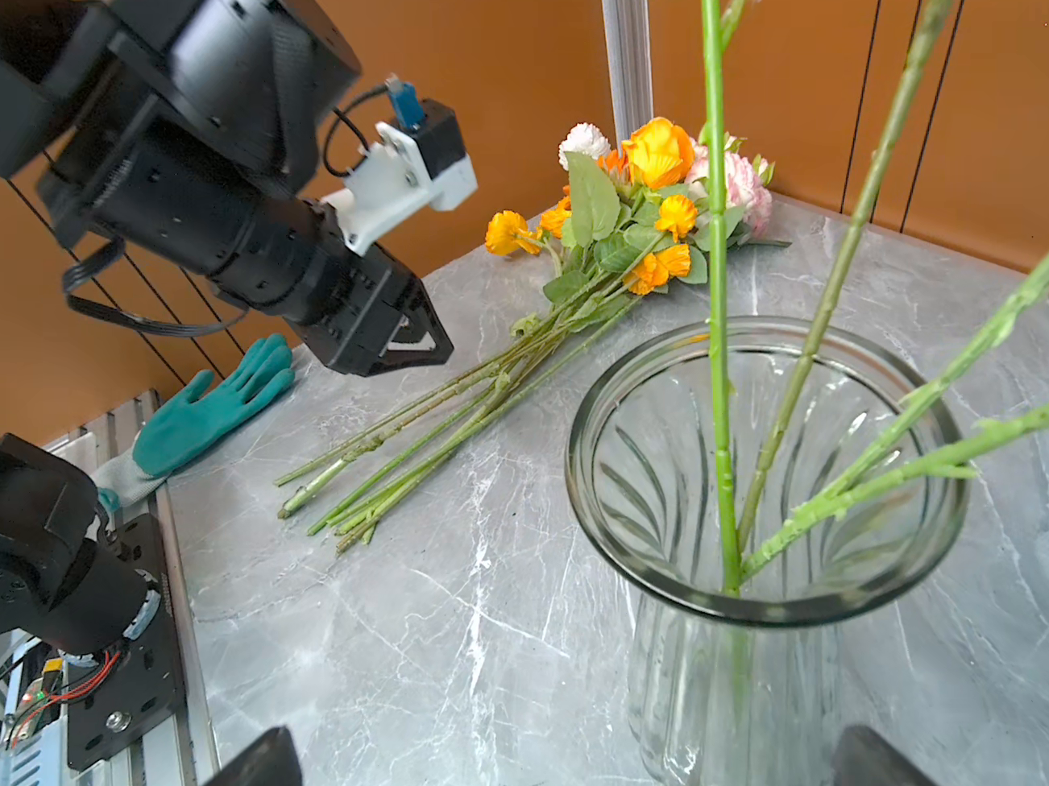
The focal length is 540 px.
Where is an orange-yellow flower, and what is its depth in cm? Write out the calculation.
Location: (661, 151)
Opposite edges: (631, 167), (690, 138)
Size in pixels = sqrt((690 - 631)^2 + (167 - 138)^2) = 66 px
Real size: about 6.1 cm
Depth = focal length * real size / size in pixels = 540 * 6.1 / 66 = 49.9 cm
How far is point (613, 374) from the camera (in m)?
0.17
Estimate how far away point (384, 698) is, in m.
0.34
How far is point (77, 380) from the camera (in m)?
0.60
